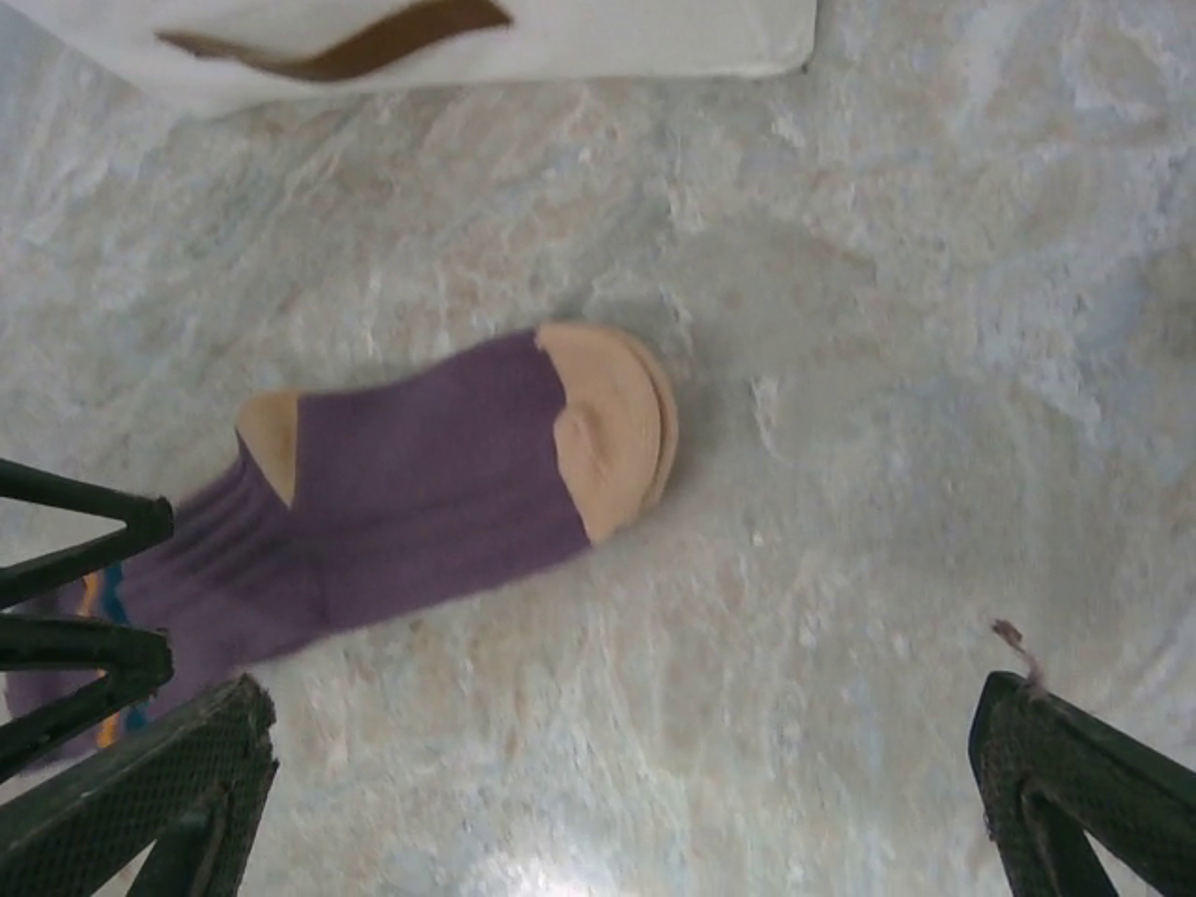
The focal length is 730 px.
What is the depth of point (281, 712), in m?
0.275
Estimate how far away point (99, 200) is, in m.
0.424
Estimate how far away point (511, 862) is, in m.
0.221
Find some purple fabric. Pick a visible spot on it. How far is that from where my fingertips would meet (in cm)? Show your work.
Where the fingertips would meet: pixel (621, 716), depth ≈ 9.5 cm
Purple fabric: pixel (434, 499), depth ≈ 24.8 cm
Ahead = object depth - fingertip depth = 24.8 - 9.5 = 15.3 cm
Right of the fingertips ≈ -6.0 cm
Down from the fingertips ≈ -1.8 cm
Total distance = sqrt(ahead^2 + right^2 + down^2) = sqrt(15.3^2 + (-6.0)^2 + (-1.8)^2) = 16.5 cm
